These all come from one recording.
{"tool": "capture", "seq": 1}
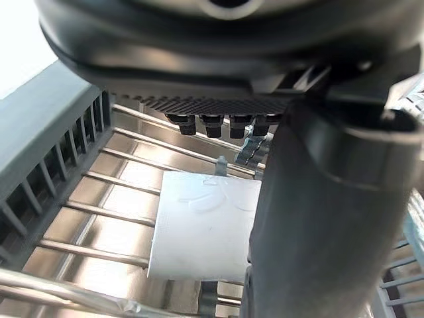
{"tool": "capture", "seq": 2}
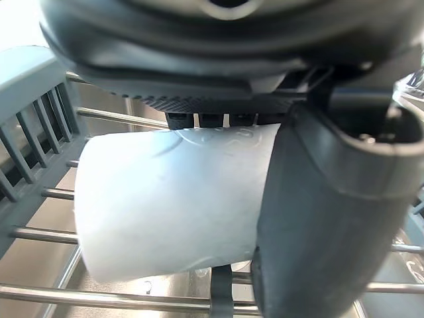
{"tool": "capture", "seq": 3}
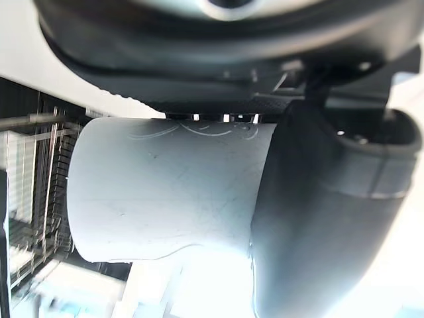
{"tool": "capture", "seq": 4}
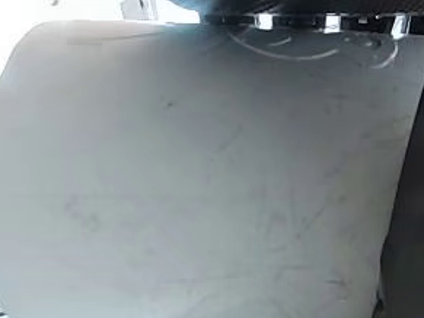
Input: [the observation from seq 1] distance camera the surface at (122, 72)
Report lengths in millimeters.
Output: 48 mm
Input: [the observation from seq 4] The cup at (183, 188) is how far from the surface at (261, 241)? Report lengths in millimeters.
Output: 16 mm
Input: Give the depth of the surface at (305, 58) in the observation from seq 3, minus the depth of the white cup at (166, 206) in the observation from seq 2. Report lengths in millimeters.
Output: -30 mm
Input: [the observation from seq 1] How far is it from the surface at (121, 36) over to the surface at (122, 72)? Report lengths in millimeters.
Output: 9 mm
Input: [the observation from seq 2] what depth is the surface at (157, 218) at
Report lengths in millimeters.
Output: 74 mm
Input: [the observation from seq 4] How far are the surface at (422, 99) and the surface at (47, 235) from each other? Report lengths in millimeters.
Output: 68 mm
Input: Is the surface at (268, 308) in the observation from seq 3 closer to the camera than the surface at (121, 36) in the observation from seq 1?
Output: Nope
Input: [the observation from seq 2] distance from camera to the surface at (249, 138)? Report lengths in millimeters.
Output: 84 mm
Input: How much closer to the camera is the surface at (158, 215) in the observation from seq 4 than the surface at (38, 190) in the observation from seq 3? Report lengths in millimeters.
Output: 530 mm
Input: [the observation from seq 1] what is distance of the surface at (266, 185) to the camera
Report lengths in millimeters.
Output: 60 mm
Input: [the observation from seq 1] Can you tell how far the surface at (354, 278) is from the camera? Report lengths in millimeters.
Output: 51 mm
